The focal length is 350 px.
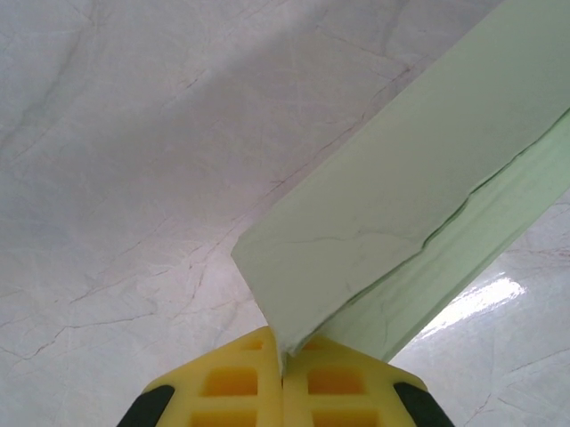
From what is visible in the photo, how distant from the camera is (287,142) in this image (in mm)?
206

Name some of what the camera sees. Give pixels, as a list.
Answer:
- green paper box [383, 222]

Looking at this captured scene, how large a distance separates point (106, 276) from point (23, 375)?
8.9cm

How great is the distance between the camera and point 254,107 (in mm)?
207

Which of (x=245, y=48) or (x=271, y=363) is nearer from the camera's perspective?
(x=271, y=363)

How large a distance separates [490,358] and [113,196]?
0.247m

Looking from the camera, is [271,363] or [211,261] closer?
[271,363]

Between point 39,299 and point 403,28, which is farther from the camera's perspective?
point 39,299

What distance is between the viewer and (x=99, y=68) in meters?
0.212

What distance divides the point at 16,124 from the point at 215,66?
0.132 m

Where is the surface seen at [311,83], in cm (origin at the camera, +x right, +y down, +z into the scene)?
(1.8, -7.7, 20.4)

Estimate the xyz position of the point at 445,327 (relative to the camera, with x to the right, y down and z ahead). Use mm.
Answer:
(98, 67, 205)

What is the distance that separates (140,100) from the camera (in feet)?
0.693

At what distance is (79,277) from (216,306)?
0.295 feet

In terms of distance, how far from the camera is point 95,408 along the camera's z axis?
0.733ft

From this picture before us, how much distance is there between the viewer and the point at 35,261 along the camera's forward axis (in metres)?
0.221

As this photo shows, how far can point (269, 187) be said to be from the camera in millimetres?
209

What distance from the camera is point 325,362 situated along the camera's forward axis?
0.232 feet
